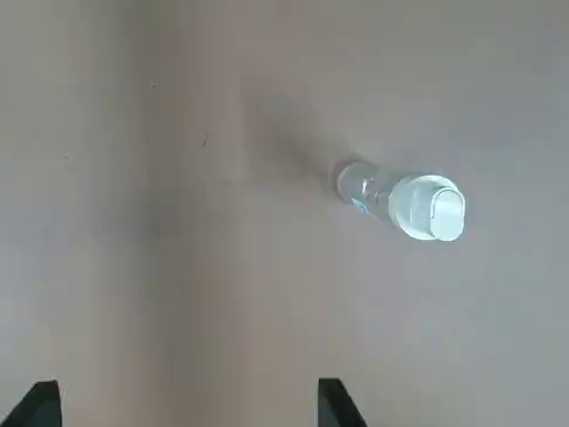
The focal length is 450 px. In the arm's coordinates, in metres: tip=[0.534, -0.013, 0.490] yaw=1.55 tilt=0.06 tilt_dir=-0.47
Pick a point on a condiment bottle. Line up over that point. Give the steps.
Condiment bottle: at (403, 203)
Where the gripper would land: (222, 206)
Offset right in the image ≈ 0.170 m
Offset up in the image ≈ 0.031 m
Image right, in the arm's axes = (cos(yaw), sin(yaw)) = (cos(1.55), sin(1.55)) = (0.021, 1.000)
Image up, in the arm's axes = (-sin(yaw), cos(yaw)) = (-1.000, 0.021)
Move = offset right × image right + offset up × image up = 0.170 × (0.021, 1.000) + 0.031 × (-1.000, 0.021) = (-0.027, 0.171) m
Goal = tip + move = (0.534, -0.013) + (-0.027, 0.171) = (0.507, 0.158) m
Length of the move = √((-0.027)² + 0.171²) = 0.173 m
Lined up already (within 0.02 m)? 0.173 ≥ 0.02, so no
